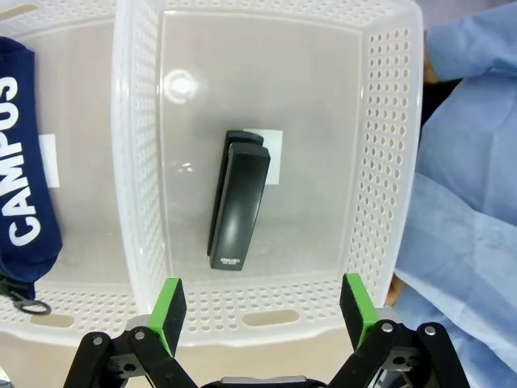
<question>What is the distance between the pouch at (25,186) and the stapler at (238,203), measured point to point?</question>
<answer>0.194 meters</answer>
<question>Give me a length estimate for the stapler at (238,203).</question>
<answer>0.119 meters</answer>
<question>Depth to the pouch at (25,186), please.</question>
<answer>0.202 meters</answer>
